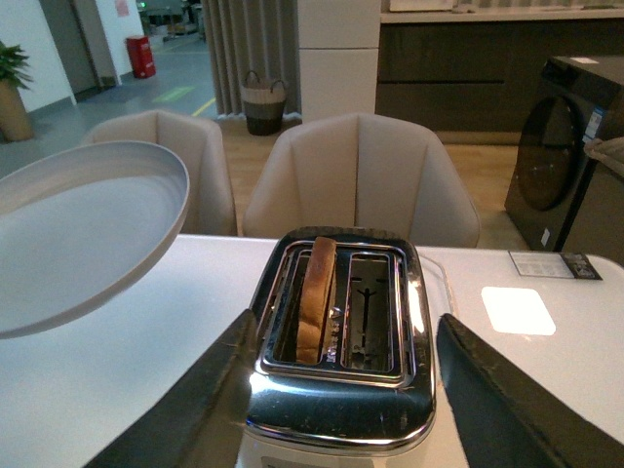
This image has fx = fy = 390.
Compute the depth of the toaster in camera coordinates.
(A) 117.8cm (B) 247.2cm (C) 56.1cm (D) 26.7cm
D

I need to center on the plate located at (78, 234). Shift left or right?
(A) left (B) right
A

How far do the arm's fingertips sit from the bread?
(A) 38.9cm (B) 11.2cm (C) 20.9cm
C

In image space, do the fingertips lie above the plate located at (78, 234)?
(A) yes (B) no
B

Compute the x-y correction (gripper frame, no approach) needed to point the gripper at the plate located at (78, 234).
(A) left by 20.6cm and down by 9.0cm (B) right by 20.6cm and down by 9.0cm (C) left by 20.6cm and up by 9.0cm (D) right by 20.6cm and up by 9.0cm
A

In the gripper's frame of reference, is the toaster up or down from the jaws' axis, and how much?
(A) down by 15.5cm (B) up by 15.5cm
A

